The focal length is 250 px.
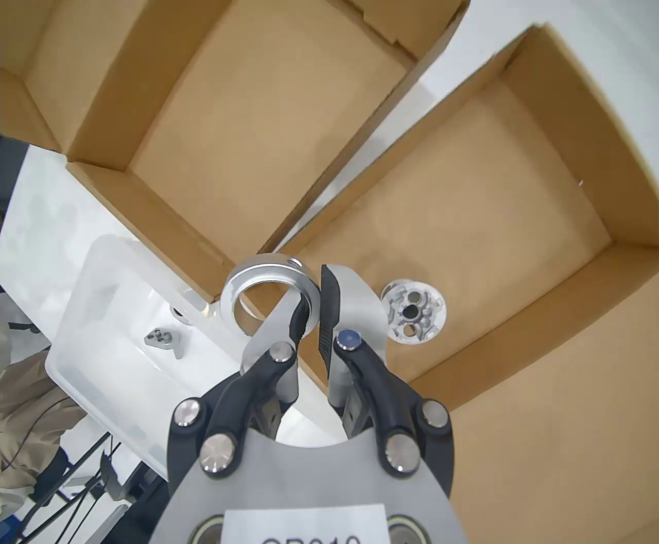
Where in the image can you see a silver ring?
(257, 270)

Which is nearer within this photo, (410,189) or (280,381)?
(280,381)

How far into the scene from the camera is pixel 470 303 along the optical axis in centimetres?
25.5

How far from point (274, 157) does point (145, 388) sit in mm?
381

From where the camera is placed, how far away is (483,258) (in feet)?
0.802

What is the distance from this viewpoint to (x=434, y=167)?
23.7 cm

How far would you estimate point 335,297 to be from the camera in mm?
102

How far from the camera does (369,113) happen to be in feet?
0.790

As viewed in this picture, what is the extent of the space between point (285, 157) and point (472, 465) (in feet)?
1.159

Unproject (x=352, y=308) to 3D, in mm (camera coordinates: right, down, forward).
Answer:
(11, 16, 95)

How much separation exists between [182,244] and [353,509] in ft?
0.874

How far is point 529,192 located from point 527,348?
14.6 centimetres

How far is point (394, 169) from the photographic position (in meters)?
0.243

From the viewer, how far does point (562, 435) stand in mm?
193

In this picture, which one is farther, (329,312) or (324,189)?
(324,189)

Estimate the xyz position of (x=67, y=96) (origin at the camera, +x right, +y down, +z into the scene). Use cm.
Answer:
(-25.6, -17.3, 22.2)

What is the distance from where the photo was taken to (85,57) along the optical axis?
21.0 centimetres
